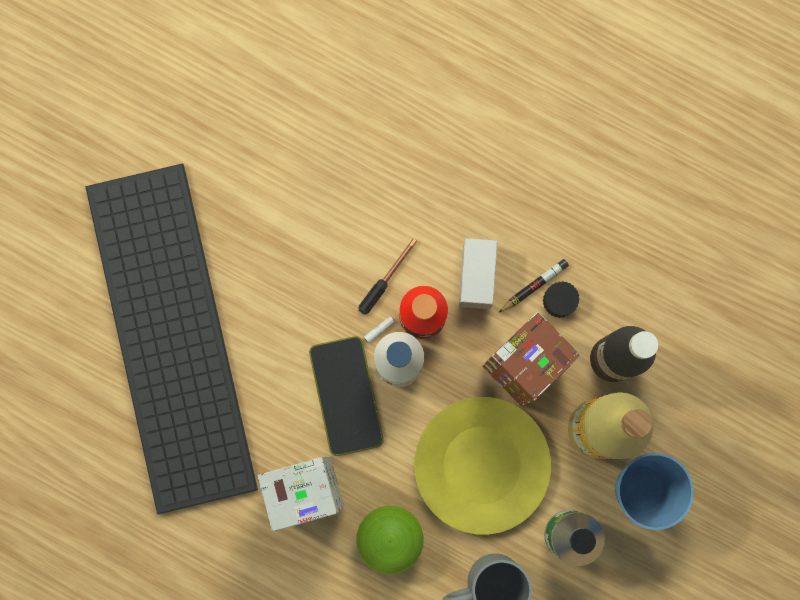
Set the gripper width for the bottle at (423,312): how wide is it?
approximately 6 centimetres
Please tell me the depth of the marker at (535,284) as seen from the camera.
approximately 179 centimetres
